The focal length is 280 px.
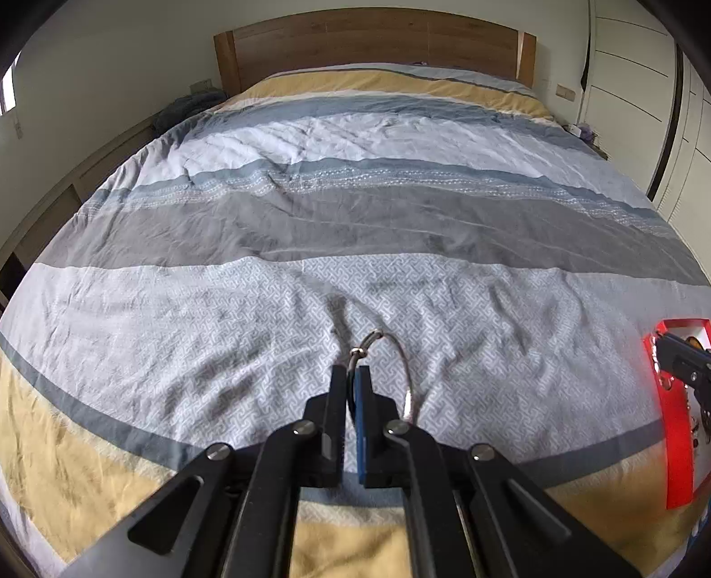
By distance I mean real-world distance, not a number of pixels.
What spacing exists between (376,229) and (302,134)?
15.68 inches

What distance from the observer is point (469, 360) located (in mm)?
186

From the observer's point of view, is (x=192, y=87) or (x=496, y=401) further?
(x=192, y=87)

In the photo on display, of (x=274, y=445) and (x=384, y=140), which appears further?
(x=384, y=140)

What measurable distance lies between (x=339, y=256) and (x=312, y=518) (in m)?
0.21

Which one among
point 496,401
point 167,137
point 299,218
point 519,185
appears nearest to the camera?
point 496,401

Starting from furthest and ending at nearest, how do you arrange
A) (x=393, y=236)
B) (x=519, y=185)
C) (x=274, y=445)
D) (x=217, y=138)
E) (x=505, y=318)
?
(x=217, y=138), (x=519, y=185), (x=393, y=236), (x=505, y=318), (x=274, y=445)

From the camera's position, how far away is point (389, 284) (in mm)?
232

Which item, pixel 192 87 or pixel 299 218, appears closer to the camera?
pixel 299 218

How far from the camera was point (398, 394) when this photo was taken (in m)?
0.17

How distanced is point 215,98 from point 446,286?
175.4cm

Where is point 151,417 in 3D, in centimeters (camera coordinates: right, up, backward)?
(-15.7, -9.7, -15.2)

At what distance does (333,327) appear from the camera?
0.673 feet

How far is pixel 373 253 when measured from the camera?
25.6 centimetres

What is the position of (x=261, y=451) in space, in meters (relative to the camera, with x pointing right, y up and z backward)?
(-0.026, -0.045, -0.064)

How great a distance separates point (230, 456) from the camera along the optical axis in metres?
0.06

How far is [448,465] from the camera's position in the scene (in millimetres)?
65

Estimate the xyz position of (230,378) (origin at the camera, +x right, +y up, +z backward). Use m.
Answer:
(-0.089, -0.063, -0.176)

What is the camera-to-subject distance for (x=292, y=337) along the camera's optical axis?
0.20 metres

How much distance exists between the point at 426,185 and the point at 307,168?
185mm

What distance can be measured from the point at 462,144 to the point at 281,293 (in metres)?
0.49

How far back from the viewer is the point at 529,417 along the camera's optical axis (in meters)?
0.15

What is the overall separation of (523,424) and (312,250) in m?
0.24
